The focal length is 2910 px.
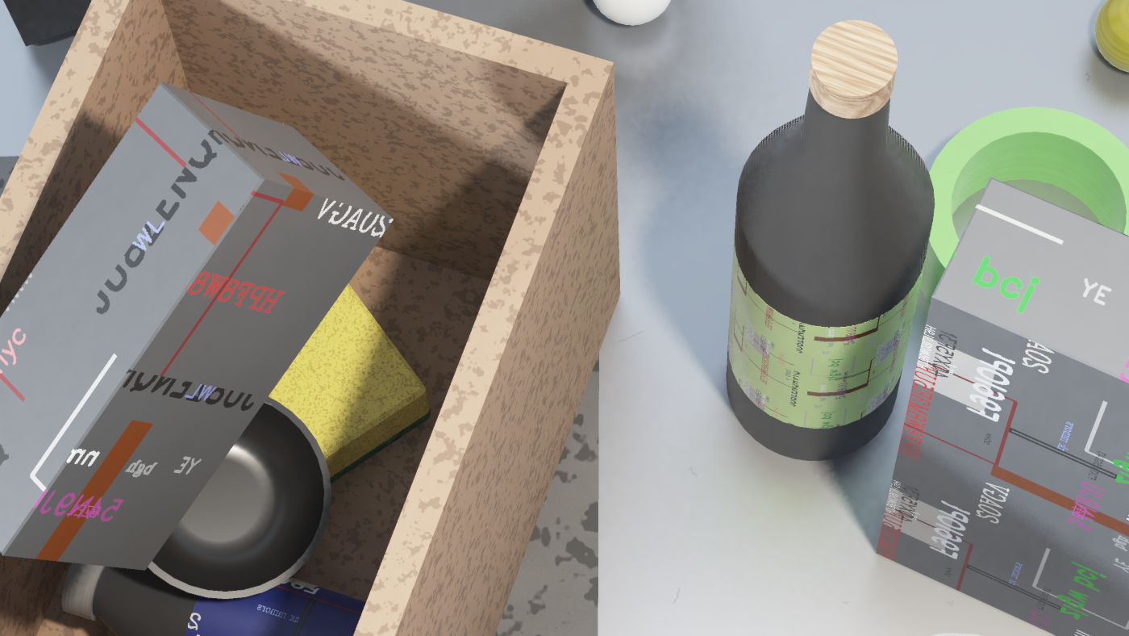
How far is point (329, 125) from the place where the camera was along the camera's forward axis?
3.987ft

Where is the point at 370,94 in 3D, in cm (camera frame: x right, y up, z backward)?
(-7.8, 9.0, -117.3)

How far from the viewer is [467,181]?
3.999 feet

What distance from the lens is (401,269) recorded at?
4.312 feet

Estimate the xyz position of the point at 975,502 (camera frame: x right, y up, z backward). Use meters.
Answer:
(0.162, -0.073, -1.151)

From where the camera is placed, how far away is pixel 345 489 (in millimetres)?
1273

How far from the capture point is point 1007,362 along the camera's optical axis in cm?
102.1

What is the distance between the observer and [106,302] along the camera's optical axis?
3.341 ft

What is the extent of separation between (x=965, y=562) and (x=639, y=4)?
30.3 centimetres

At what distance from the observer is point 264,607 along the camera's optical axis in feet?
3.92

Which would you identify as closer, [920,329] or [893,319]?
[893,319]

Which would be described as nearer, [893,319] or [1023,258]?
[1023,258]

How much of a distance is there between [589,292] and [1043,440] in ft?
0.76

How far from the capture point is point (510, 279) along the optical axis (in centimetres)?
107.3

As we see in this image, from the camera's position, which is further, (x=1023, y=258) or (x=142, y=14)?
(x=142, y=14)

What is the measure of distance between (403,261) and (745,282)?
0.723ft

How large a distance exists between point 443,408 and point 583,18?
0.36m
